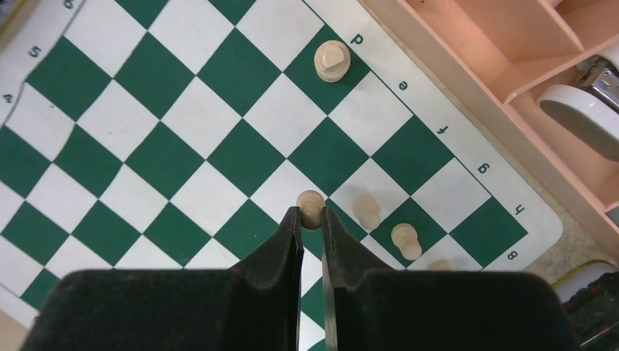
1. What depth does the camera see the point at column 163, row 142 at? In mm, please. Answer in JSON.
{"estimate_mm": 201}
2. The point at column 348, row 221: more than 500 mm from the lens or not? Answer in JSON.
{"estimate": false}
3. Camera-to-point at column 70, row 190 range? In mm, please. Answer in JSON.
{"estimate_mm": 212}
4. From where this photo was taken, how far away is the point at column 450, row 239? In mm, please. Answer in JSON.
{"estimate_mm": 210}
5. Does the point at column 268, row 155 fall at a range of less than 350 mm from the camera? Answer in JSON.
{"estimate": true}
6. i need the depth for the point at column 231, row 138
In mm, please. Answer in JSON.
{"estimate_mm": 199}
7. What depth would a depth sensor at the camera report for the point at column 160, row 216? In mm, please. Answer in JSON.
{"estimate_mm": 214}
